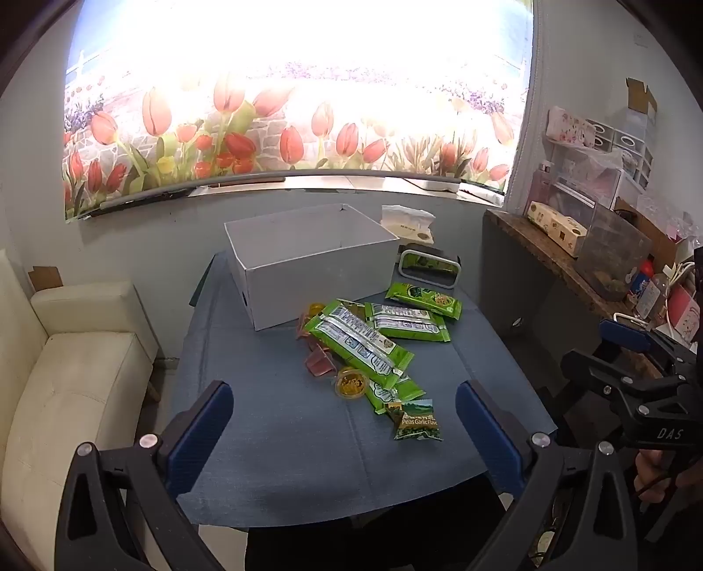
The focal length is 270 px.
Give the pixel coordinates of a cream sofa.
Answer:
[79, 387]

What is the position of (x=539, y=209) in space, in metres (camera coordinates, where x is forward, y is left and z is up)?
(0.715, -0.665, 0.326)

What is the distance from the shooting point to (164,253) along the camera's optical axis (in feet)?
2.275

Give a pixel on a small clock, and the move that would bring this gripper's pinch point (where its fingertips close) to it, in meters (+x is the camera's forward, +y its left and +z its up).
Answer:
(429, 266), offset (0.445, -0.182, 0.118)

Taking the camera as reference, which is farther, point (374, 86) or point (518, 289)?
point (518, 289)

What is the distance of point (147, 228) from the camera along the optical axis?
0.628m

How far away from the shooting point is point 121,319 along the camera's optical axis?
0.680 meters

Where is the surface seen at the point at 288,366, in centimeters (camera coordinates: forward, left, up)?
(38.9, 8.6, -9.4)

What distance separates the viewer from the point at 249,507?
0.224 meters

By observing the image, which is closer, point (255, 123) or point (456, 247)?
point (255, 123)

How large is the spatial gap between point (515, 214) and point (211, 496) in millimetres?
1123

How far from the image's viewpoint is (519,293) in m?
1.134

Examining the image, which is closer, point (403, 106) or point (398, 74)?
point (398, 74)

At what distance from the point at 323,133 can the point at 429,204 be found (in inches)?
15.34

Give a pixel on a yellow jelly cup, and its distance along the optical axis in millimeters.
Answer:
[350, 383], 348 millimeters

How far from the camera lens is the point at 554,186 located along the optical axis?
715 mm

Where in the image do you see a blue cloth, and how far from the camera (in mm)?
[281,431], 307 mm

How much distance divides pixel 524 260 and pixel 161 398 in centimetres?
166.6

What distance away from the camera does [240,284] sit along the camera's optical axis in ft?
1.441

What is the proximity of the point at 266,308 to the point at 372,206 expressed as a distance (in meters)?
0.486

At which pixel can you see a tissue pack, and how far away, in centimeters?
[409,224], 62.0 centimeters

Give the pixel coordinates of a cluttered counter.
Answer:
(585,259)

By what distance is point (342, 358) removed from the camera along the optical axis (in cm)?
39.5
